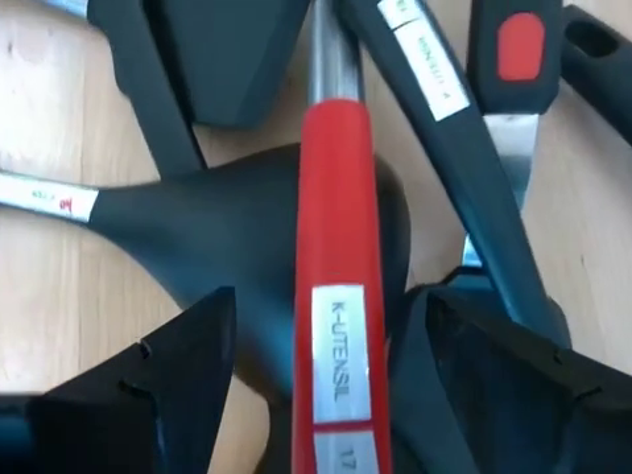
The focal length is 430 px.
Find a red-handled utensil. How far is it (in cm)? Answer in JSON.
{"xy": [331, 238], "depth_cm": 10.4}
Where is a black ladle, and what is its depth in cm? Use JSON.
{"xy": [234, 213], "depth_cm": 13.8}
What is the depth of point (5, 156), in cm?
21.8
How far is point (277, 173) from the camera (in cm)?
14.3
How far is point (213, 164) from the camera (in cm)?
19.5
